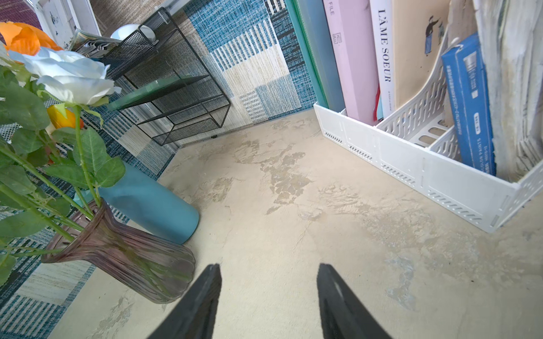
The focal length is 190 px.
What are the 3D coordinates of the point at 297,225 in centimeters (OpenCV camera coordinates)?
(5.5, 10.2, 36.6)

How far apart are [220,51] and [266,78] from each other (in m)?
0.159

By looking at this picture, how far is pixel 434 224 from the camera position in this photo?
0.883ft

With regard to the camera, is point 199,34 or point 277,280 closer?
point 277,280

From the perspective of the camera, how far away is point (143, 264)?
13.17 inches

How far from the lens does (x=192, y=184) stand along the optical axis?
2.108 feet

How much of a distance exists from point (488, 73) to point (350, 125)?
0.582 ft

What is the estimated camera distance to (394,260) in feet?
0.865

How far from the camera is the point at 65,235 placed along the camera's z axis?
0.291 m

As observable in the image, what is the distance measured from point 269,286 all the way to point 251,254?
0.229 ft

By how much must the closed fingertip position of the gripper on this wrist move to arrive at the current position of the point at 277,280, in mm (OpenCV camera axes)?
(15, 124, 222)

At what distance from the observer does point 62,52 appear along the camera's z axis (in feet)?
0.715

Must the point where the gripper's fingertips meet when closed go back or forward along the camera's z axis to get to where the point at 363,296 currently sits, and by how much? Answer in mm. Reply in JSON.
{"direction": "forward", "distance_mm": 159}

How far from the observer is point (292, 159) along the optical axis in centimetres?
49.1

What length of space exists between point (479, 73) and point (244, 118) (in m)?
0.629

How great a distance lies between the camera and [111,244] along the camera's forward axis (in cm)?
29.5

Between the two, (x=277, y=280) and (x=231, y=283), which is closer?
(x=277, y=280)

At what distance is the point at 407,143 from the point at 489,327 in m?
0.198

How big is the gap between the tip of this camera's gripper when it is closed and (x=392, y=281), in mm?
242

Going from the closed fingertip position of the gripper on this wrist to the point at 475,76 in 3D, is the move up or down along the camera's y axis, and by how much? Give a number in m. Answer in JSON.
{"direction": "up", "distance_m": 0.141}

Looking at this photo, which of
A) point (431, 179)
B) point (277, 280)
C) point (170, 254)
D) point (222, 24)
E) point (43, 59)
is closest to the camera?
point (43, 59)

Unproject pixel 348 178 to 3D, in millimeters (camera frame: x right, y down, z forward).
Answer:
(160, 19, 381)

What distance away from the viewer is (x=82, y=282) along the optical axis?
606 mm

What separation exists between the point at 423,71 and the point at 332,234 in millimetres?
278

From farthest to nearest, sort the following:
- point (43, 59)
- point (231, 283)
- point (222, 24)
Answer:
point (222, 24) > point (231, 283) > point (43, 59)

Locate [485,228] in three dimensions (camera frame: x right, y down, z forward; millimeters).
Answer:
(270, 70, 237)

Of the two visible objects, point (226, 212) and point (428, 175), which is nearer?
point (428, 175)
